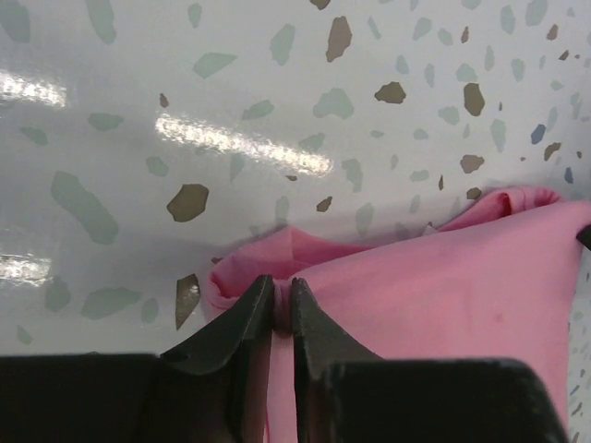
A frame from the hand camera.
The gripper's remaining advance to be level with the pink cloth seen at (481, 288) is 2.8cm.
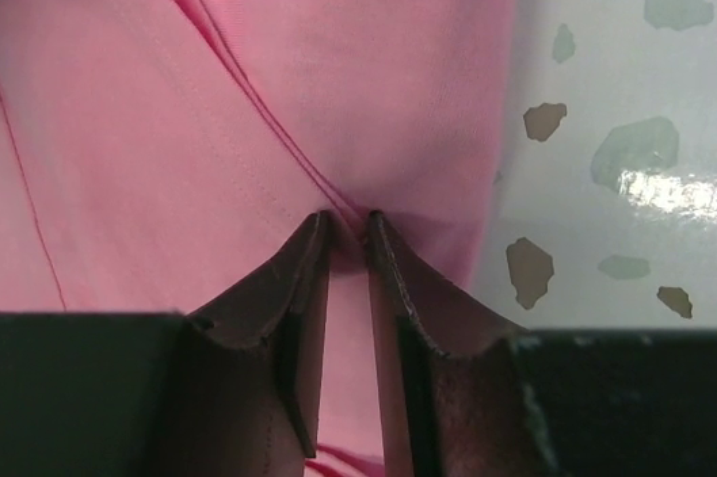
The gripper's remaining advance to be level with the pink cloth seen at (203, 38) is 3.1cm.
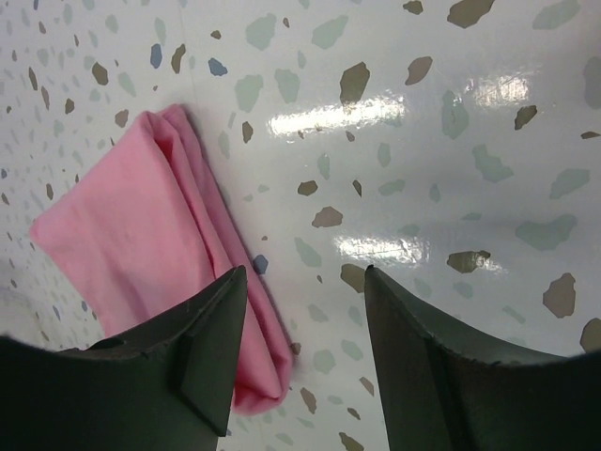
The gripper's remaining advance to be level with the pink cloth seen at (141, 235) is 8.2cm.
